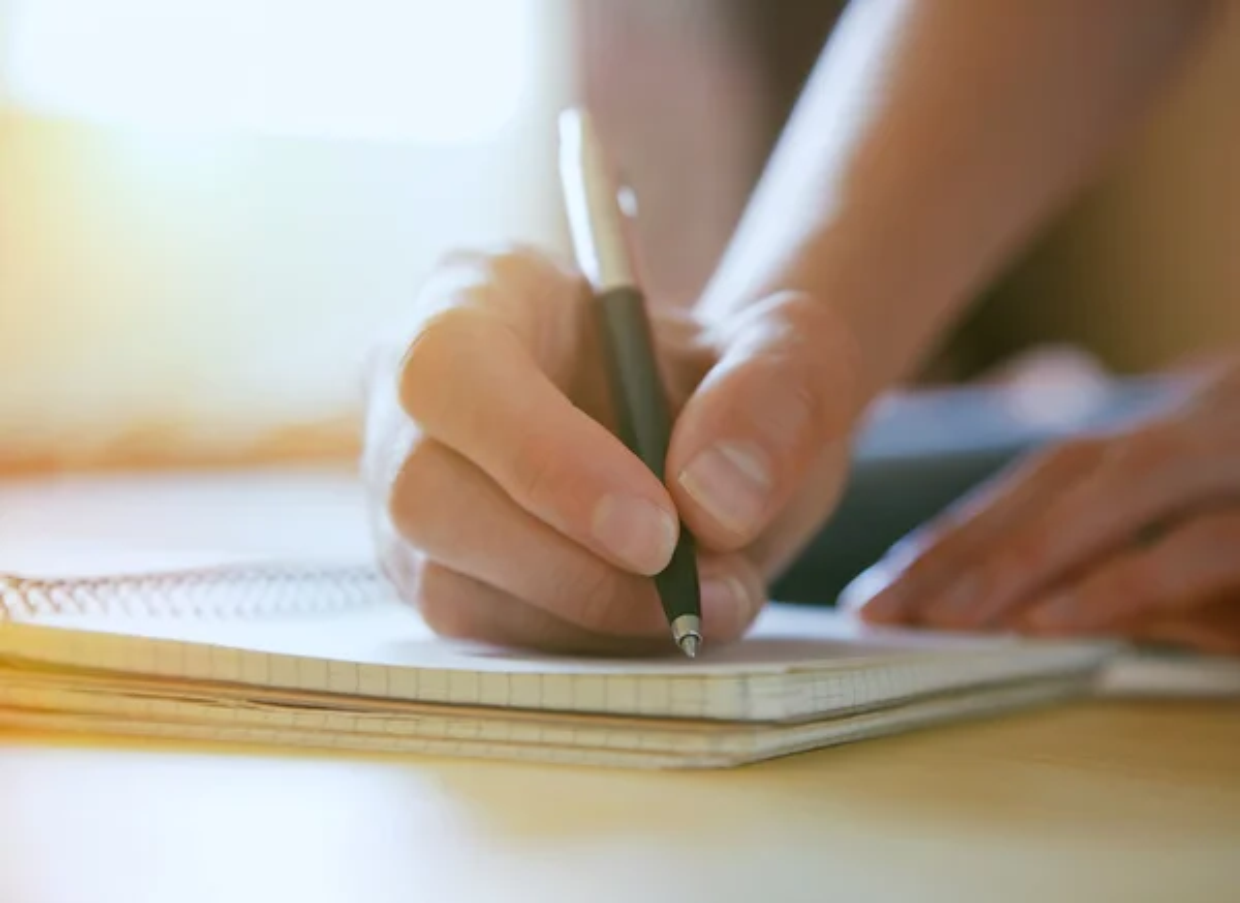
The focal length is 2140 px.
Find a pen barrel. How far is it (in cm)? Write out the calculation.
Location: (645, 420)
Opposite edges: (616, 288), (687, 610)
Apparent size = sqrt((687 - 616)**2 + (610 - 288)**2) = 330 px
True size ~ 7.5 cm
Distance = focal length * true size / apparent size = 2140 * 7.5 / 330 = 48.6 cm
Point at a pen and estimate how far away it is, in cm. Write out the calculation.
Location: (627, 346)
Opposite edges: (573, 110), (693, 656)
Apparent size = sqrt((693 - 573)**2 + (656 - 110)**2) = 559 px
True size ~ 13.1 cm
Distance = focal length * true size / apparent size = 2140 * 13.1 / 559 = 50.2 cm
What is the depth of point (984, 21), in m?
0.625
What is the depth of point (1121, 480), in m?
0.599
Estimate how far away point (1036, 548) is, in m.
0.593
